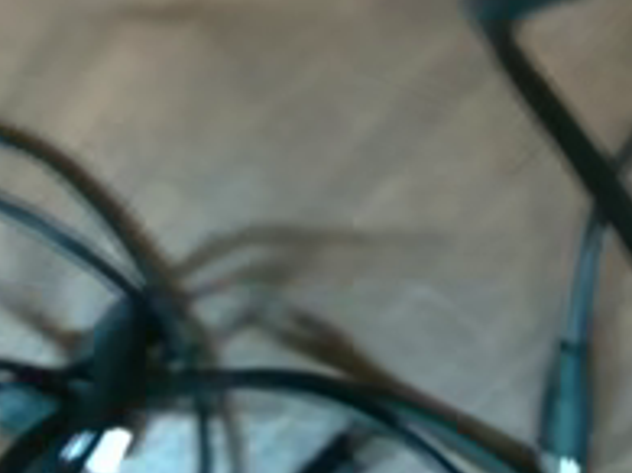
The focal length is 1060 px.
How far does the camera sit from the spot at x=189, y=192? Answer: About 22.2 centimetres.
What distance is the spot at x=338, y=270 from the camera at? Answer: About 21.0 centimetres from the camera.
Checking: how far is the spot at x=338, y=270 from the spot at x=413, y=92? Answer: It comes to 3.8 centimetres.
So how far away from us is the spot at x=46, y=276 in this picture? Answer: Approximately 24.1 centimetres.
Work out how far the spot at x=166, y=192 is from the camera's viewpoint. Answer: Maybe 22.4 centimetres.
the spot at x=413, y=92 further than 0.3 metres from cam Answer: No.
